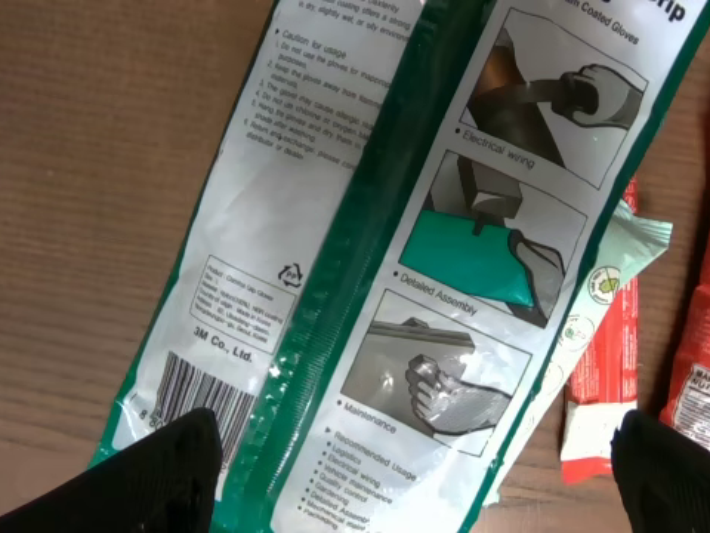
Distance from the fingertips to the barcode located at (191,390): 104 millimetres.
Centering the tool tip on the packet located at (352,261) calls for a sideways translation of 19 millimetres to the left.
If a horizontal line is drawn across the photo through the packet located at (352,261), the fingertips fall below it.
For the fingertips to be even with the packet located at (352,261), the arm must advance 68 millimetres.
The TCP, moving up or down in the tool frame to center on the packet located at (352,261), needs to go 6 millimetres up.
